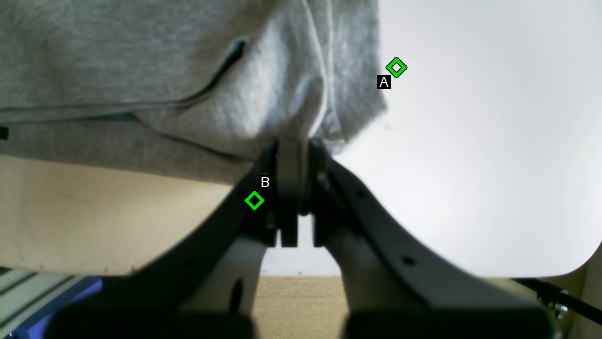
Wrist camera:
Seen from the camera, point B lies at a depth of 80 mm.
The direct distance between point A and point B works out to 129 mm.
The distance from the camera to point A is 158 mm.
